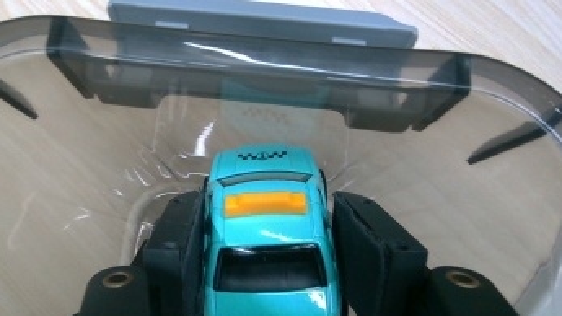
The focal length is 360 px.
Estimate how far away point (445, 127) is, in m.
0.21
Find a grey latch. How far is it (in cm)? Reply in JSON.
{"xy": [220, 17], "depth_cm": 9.8}
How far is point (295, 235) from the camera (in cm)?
8.7
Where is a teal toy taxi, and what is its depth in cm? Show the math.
Pixel: (271, 290)
Edge pixels: (206, 246), (331, 246)
Span in pixels = 331 - 206 = 125 px
Physical span ≈ 3.1 cm
Depth = focal length × physical span / span in pixels = 360 × 3.1 / 125 = 8.9 cm
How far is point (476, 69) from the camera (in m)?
0.08
